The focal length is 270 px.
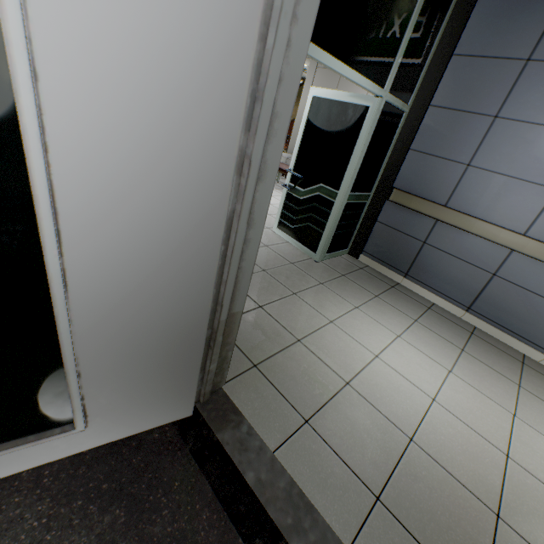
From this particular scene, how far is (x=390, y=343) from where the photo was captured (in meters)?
2.58

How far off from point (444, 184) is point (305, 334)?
2.54 meters

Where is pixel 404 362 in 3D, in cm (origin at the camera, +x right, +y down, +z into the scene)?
(117, 80, 240)

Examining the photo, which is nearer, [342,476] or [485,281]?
[342,476]

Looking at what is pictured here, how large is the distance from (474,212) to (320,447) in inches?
121

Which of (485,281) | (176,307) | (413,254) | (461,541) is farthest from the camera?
(413,254)

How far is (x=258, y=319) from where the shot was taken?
242 centimetres

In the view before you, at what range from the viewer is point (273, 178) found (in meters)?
1.12

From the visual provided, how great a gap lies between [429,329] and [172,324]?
2.86 meters

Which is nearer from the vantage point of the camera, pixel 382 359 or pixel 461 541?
pixel 461 541

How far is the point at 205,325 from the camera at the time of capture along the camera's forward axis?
121 centimetres

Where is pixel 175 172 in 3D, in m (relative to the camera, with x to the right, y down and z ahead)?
(-0.29, -0.30, 0.81)

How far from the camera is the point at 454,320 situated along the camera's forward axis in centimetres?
329

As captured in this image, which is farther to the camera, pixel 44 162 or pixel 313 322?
pixel 313 322

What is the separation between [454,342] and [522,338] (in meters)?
0.88

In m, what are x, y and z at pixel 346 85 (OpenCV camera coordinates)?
(2.07, -5.18, 7.56)

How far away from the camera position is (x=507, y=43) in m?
2.67

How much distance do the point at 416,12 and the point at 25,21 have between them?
10.9 feet

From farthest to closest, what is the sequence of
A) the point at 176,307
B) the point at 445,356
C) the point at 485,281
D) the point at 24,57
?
the point at 485,281, the point at 445,356, the point at 176,307, the point at 24,57

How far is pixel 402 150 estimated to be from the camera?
349cm

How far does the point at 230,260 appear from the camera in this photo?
1149 millimetres

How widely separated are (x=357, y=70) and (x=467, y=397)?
9.70 feet

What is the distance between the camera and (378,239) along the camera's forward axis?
395 cm
